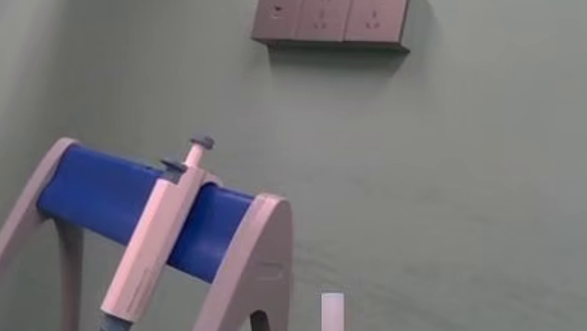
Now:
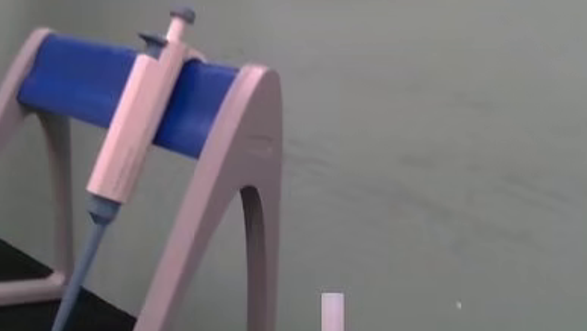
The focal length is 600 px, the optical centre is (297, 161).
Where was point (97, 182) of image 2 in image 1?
[112, 302]
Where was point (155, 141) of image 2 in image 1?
[169, 262]
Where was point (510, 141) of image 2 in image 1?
[513, 258]
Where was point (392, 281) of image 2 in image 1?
out of view
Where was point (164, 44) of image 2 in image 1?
[184, 170]
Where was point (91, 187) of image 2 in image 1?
[105, 306]
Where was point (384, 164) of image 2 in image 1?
[388, 273]
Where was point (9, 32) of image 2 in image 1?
[27, 121]
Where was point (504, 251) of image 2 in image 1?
out of view
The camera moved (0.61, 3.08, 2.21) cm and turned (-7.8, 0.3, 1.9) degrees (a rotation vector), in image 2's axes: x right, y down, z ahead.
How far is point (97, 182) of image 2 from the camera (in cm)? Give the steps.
Match in image 1: (112, 302)
Lens distortion: small
With the camera's turn undone = (112, 302) rotated by (7.8, -0.3, -1.9) degrees = (116, 224)
Shift in y = 224 − 182 = 42 px
Pixels from centre = 224 − 161 = 63 px
Depth = (focal length × move down − pixels from centre × move ahead) ÷ shift = (600 × 3.08 − 63 × 2.21) ÷ 42 = (1848 − 139.23) ÷ 42 = 1708.77 ÷ 42 = 40.7 cm
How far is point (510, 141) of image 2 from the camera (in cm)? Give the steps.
Match in image 1: (513, 258)
Lens distortion: small
With the camera's turn undone = (513, 258) rotated by (7.8, -0.3, -1.9) degrees = (509, 168)
Shift in y = 168 − 141 = 27 px
Pixels from centre = 168 − 161 = 7 px
Depth = (focal length × move down − pixels from centre × move ahead) ÷ shift = (600 × 3.08 − 7 × 2.21) ÷ 27 = (1848 − 15.47) ÷ 27 = 1832.53 ÷ 27 = 67.9 cm
